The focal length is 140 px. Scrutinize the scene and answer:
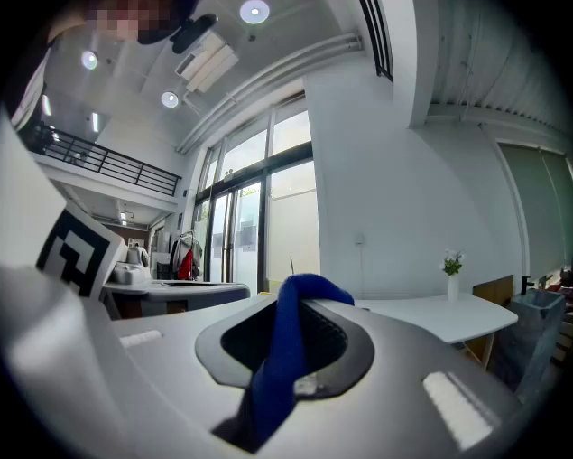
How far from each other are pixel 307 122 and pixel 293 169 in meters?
0.991

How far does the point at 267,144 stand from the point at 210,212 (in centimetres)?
192.3

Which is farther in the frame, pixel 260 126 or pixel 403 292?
pixel 260 126

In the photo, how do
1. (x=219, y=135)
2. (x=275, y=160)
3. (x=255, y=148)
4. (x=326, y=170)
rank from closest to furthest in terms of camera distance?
(x=326, y=170), (x=275, y=160), (x=255, y=148), (x=219, y=135)

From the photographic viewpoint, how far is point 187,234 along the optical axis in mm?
2689

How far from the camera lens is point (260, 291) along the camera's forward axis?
1.853m

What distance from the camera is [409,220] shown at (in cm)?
89.2

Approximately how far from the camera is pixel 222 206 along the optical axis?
274.5cm

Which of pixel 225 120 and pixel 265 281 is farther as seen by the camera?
pixel 225 120

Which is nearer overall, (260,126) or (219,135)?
(260,126)

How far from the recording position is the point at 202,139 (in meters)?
3.599

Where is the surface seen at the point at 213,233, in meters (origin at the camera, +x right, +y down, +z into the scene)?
(-1.589, 0.089, 2.785)

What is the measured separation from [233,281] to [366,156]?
260.6 cm

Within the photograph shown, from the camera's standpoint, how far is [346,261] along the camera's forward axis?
1.124 metres

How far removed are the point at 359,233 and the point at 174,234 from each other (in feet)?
15.079

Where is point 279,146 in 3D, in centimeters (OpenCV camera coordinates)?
(-13.5, -148.6, 224.5)

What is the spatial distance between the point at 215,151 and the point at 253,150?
201.4 centimetres

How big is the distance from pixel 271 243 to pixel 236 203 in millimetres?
1149

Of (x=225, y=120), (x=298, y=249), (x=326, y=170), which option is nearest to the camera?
(x=326, y=170)

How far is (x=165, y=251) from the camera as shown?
320.6cm

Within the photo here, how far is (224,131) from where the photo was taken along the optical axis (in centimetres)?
324.2

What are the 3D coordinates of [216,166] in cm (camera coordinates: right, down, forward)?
(-182.0, -161.5, 314.0)

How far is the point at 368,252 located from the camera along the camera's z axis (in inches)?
40.97
